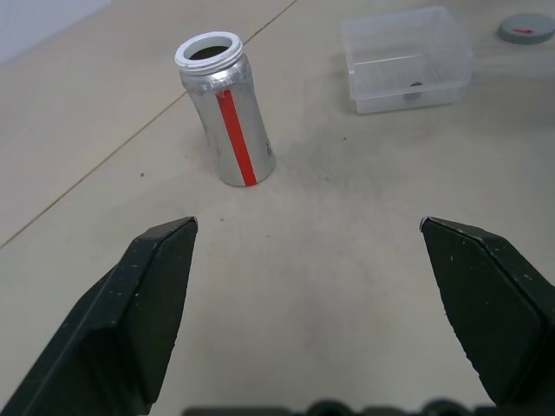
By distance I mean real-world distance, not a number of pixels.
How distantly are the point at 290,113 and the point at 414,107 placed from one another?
0.364 ft

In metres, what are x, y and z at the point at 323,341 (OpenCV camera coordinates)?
(0.025, 0.072, 0.184)

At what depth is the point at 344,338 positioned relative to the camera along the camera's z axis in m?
0.18

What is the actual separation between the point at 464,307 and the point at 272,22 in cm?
46.2

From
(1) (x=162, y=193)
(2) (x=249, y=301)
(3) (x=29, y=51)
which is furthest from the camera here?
(3) (x=29, y=51)

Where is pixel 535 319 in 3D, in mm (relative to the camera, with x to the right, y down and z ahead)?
(46, 20, 60)

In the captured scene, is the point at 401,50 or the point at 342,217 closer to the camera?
the point at 342,217

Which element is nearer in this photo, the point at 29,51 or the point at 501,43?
the point at 501,43

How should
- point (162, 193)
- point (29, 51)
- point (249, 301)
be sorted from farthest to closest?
point (29, 51) → point (162, 193) → point (249, 301)

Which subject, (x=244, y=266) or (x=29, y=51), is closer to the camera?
(x=244, y=266)

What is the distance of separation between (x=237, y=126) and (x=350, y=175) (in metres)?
0.09

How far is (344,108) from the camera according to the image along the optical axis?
1.030ft

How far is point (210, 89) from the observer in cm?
21.2

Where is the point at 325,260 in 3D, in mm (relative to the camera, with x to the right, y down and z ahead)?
(31, 33, 221)

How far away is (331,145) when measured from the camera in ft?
0.95

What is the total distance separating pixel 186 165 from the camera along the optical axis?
1.000 feet

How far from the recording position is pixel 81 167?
32.8 cm

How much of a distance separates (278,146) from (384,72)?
13.6cm

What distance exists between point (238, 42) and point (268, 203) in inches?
4.44

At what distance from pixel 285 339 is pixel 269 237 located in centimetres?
7.5

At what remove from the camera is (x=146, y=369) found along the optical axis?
66mm

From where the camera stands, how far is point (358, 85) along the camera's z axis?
1.077 ft

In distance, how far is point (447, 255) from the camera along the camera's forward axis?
3.51 inches
